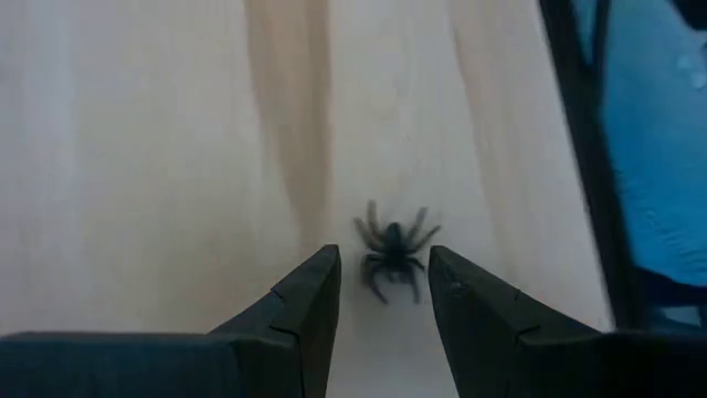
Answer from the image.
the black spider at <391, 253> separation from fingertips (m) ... 0.014
